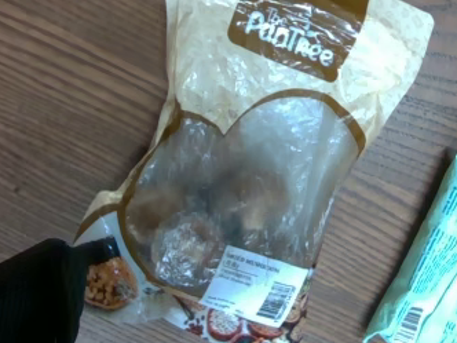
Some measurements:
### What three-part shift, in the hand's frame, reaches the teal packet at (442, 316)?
right 9 cm, then down 15 cm, then forward 11 cm

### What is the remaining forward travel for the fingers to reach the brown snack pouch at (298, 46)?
17 cm

